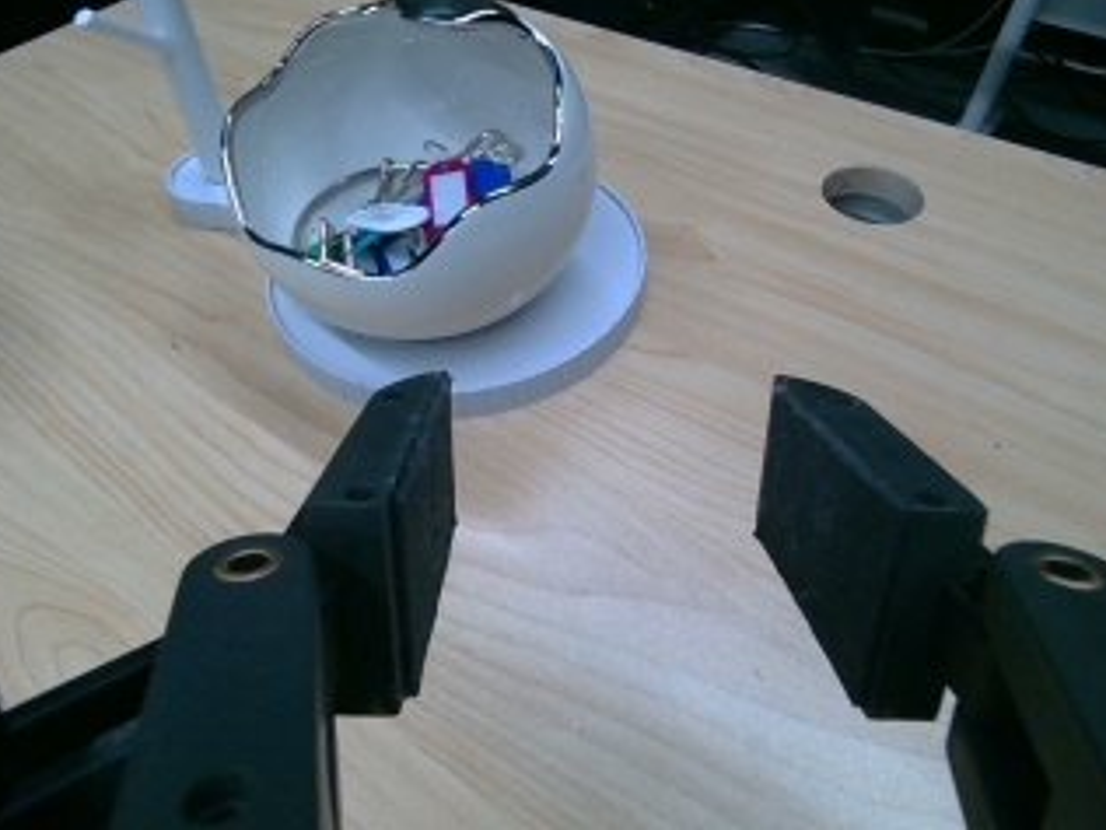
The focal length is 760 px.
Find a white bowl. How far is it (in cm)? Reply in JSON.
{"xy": [418, 68], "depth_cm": 32.0}
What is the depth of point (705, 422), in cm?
29.4
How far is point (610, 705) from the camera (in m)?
0.228
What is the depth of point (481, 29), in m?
0.266
